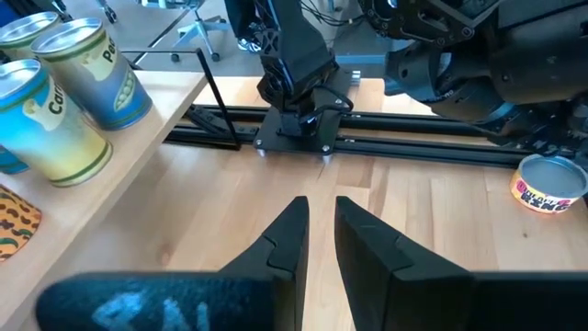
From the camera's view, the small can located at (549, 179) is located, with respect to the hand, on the right.
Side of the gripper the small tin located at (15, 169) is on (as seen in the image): left
